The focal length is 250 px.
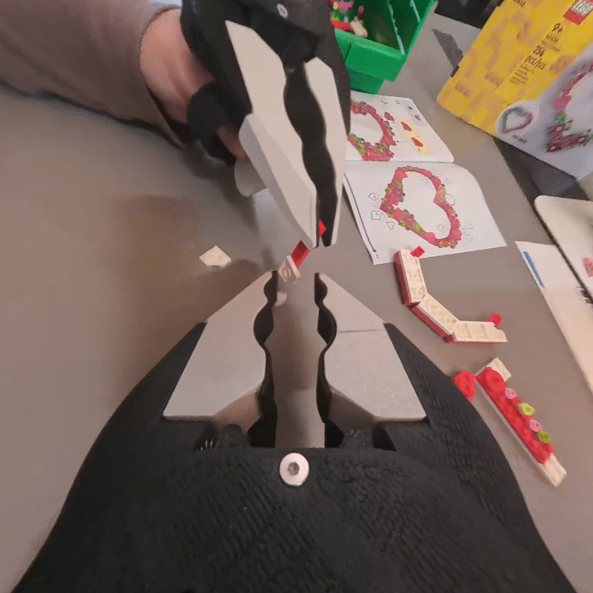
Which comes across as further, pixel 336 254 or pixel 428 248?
pixel 428 248

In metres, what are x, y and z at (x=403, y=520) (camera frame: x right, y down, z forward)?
(0.019, 0.039, 0.043)

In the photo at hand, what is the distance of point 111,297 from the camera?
0.15 metres

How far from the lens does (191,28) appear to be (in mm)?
105

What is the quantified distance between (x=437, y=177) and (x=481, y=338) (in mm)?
185

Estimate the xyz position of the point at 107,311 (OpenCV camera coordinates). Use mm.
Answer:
(-116, 9, 152)

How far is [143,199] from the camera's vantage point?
18.9cm

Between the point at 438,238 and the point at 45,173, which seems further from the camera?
the point at 438,238

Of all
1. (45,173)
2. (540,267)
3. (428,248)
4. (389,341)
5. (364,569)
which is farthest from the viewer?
(540,267)

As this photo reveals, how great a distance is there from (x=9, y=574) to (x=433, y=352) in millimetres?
252

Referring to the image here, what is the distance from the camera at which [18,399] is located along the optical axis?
126 mm

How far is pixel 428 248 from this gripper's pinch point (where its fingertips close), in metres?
0.16

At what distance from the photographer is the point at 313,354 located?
6.71 inches

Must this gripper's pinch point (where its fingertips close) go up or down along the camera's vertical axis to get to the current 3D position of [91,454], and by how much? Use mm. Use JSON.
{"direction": "down", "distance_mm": 49}

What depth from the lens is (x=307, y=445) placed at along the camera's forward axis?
0.15m

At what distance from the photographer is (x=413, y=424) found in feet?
0.20

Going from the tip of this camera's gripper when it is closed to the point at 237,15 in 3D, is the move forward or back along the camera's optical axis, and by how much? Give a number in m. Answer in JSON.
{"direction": "back", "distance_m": 0.043}

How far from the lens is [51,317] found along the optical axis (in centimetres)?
14.4

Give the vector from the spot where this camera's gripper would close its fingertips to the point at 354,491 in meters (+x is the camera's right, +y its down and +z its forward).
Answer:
(0.011, 0.050, -0.106)

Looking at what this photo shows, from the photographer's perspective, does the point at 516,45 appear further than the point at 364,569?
Yes

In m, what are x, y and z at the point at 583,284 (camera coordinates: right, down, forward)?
(0.307, -0.012, 0.267)

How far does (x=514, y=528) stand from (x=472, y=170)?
0.38 metres

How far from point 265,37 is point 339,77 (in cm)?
4.4

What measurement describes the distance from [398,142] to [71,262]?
34.1cm

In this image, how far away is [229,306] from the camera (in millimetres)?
105

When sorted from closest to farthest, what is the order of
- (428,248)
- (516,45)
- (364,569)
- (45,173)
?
(364,569) → (45,173) → (428,248) → (516,45)

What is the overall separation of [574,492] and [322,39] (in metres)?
0.33
